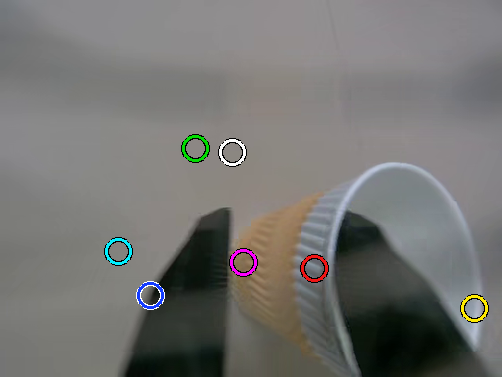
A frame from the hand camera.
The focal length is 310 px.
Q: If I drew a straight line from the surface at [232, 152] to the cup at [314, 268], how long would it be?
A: 107 mm
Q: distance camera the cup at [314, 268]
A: 81 mm
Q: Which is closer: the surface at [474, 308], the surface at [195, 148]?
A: The surface at [474, 308]
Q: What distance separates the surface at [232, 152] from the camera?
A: 177 mm
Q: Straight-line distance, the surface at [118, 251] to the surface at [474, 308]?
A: 138 mm
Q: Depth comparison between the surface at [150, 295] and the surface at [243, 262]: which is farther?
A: The surface at [243, 262]
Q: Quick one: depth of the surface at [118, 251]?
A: 137 mm
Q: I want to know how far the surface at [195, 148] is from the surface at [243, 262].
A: 68 mm
